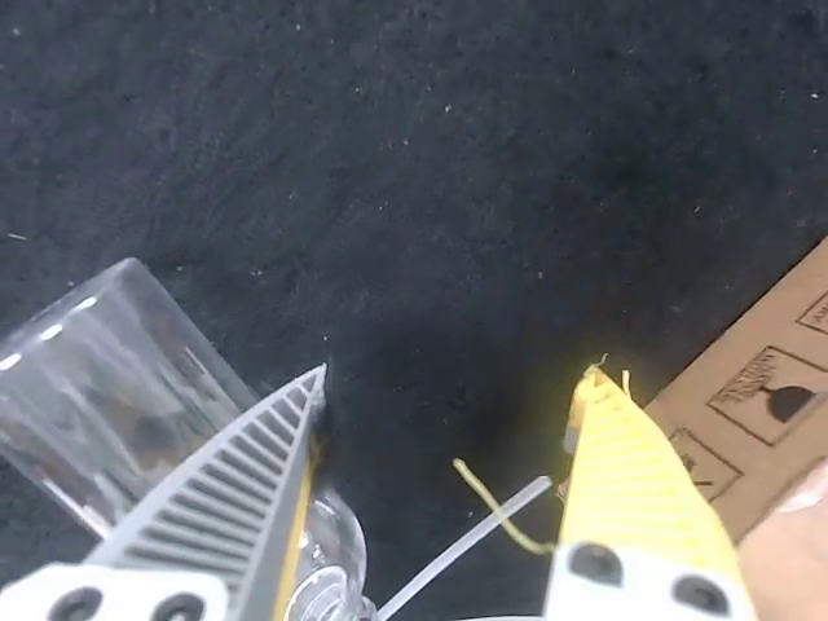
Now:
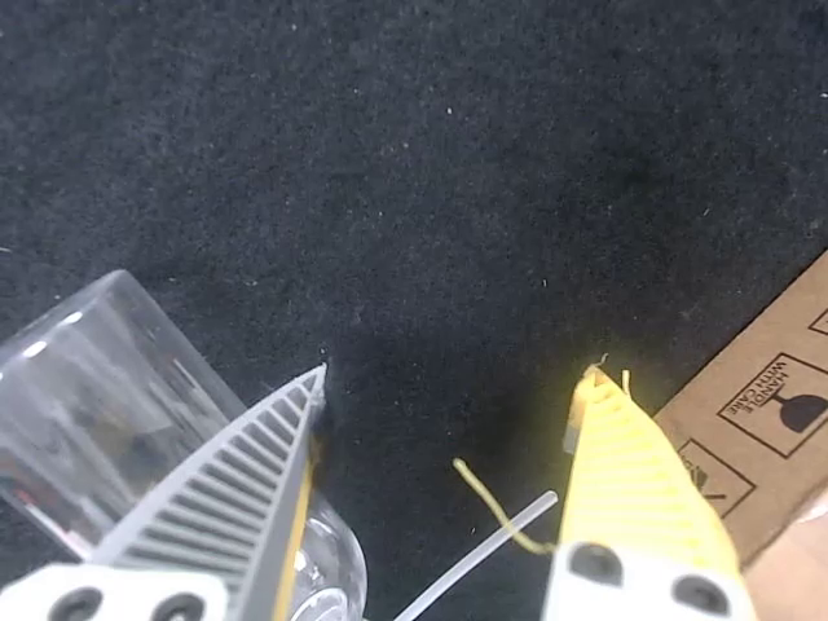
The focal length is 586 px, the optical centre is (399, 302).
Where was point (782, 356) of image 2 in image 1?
[769, 349]
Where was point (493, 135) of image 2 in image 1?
[489, 132]
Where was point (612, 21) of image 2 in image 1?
[605, 23]
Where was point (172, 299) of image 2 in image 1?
[181, 286]
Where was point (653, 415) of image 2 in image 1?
[648, 410]
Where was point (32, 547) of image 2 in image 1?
[46, 523]
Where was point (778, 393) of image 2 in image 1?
[765, 385]
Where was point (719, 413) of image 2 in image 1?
[708, 403]
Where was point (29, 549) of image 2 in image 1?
[42, 524]
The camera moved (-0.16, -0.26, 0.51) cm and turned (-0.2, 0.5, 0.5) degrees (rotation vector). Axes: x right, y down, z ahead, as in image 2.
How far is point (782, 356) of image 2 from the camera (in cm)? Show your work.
Same point in image 1: (769, 349)
Lens distortion: small
Corrected for the turn = (769, 349) rotated by (0.2, -0.5, -0.5) degrees = (762, 344)
Disparity in x = 762 - 782 = -20 px
Pixels from centre = 762 - 399 = 363 px
Depth = (focal length * move right - pixels from centre * move ahead) / disparity = (586 * (-0.16) - 363 * 0.51) / (-20) = (-93.76 - 185.13) / (-20) = -278.89 / (-20) = 13.9 cm
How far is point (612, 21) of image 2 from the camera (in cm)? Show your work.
Same point in image 1: (605, 23)
Lens distortion: small
Corrected for the turn = (605, 23) rotated by (0.2, -0.5, -0.5) degrees = (597, 20)
Disparity in x = 597 - 612 = -15 px
Pixels from centre = 597 - 399 = 198 px
Depth = (focal length * move right - pixels from centre * move ahead) / disparity = (586 * (-0.16) - 198 * 0.51) / (-15) = (-93.76 - 100.98) / (-15) = -194.74 / (-15) = 13.0 cm
